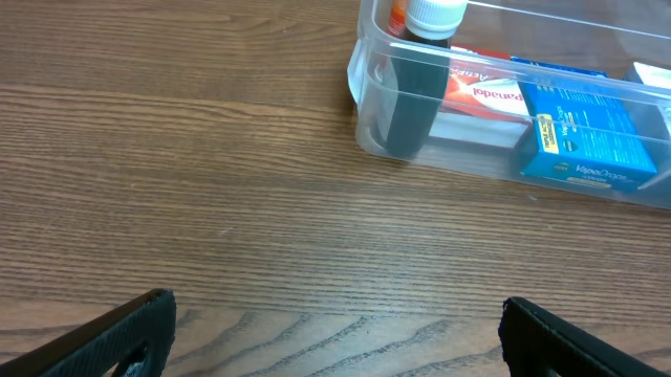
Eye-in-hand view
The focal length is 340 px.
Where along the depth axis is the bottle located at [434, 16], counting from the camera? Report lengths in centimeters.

about 16.8 centimeters

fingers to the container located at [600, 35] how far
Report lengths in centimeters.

about 31.4 centimeters

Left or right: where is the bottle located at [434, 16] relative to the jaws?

right

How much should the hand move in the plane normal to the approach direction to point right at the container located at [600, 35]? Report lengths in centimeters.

right 21.0 centimeters; up 6.5 centimeters

